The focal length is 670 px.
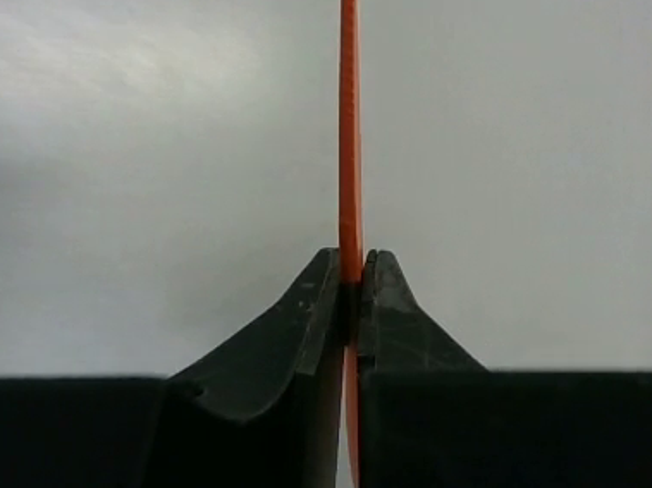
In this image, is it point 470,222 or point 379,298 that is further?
point 470,222

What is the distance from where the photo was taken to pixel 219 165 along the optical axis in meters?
0.29

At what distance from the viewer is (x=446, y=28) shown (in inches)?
13.83

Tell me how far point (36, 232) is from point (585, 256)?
0.37 metres

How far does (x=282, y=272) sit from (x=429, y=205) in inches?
3.84

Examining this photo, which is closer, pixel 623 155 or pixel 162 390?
pixel 162 390

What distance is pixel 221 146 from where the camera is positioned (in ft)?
0.96

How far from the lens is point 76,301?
0.27m

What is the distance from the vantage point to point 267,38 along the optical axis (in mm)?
294

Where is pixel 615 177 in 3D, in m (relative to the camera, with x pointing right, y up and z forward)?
(0.213, 0.049, 0.477)

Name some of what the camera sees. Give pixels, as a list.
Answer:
- orange utensil [350, 112]

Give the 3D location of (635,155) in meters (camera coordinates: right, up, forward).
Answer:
(0.234, 0.067, 0.487)

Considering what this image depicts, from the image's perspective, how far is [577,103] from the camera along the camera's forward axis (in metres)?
0.43

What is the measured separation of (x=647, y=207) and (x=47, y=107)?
1.456 ft

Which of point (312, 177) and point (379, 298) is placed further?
point (312, 177)

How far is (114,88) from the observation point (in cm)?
26.3

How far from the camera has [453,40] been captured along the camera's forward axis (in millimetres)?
356

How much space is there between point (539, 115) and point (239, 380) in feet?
1.23
